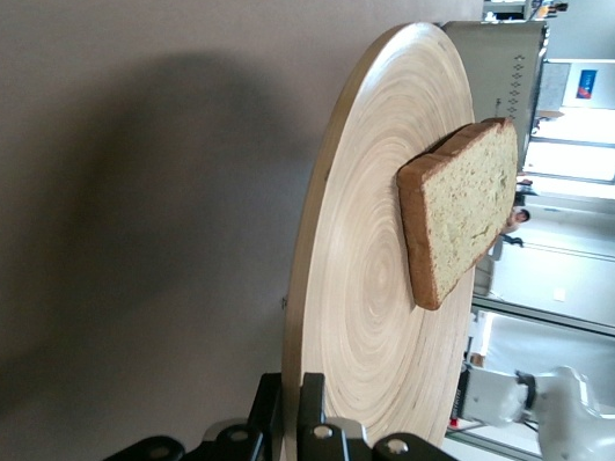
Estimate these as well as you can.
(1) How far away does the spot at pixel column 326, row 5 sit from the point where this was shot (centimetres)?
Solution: 37.9 centimetres or so.
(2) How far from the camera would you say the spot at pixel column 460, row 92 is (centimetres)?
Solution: I'd estimate 30.7 centimetres.
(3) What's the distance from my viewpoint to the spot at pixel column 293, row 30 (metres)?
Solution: It's about 0.339 metres away.
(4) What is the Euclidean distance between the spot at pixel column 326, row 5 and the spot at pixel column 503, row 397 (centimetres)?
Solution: The distance is about 85.0 centimetres.
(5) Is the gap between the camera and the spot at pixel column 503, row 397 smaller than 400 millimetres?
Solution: No
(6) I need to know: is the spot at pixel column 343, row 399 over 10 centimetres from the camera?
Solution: Yes
